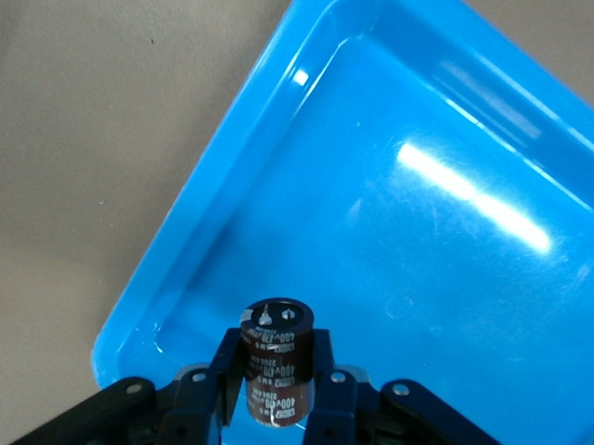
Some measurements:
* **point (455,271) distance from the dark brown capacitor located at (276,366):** 12.4 cm
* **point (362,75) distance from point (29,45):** 16.6 cm
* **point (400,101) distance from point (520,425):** 22.2 cm
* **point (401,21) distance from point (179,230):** 13.6 cm
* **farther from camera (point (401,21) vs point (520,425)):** point (520,425)
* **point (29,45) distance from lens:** 17.7 cm
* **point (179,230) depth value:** 16.9 cm
